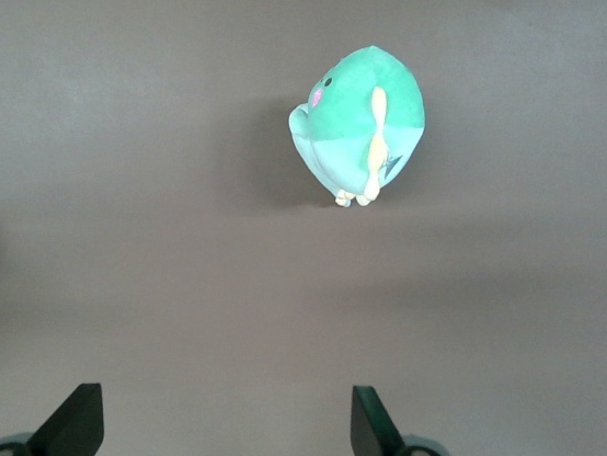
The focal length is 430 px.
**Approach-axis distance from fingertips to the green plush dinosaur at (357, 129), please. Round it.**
21 cm in the pointing direction.

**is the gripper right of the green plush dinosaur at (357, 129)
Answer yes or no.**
no

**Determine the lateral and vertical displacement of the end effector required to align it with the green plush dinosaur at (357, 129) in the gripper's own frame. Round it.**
Move the gripper 10 cm to the right and 13 cm up.

